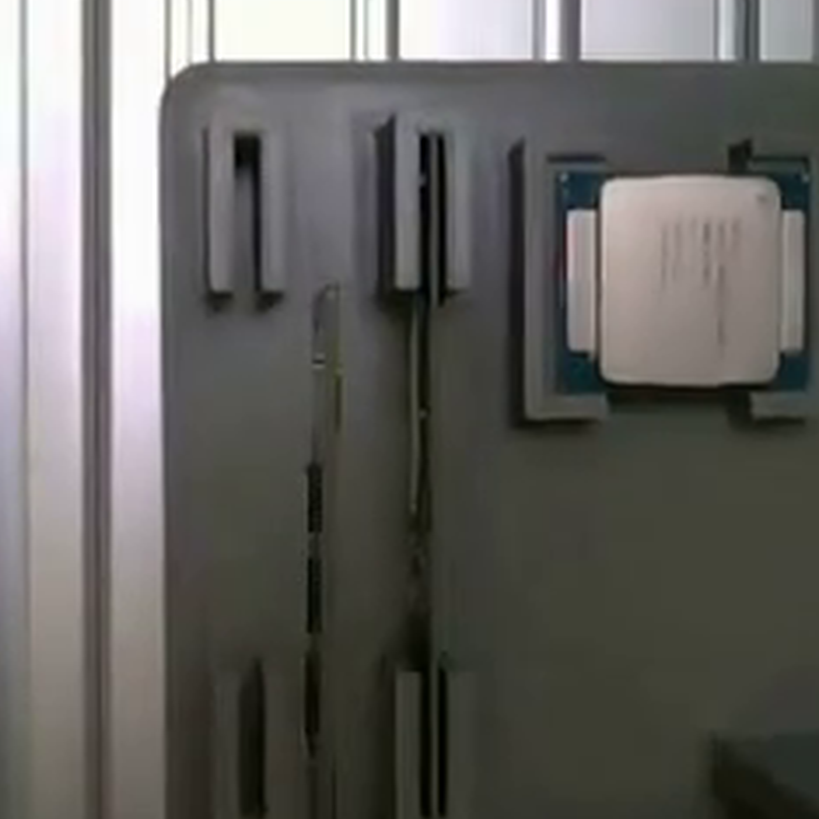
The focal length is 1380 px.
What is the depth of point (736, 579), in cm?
29.6
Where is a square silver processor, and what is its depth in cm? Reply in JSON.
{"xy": [684, 274], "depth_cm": 27.9}
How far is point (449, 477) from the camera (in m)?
0.293
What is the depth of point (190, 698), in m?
0.296
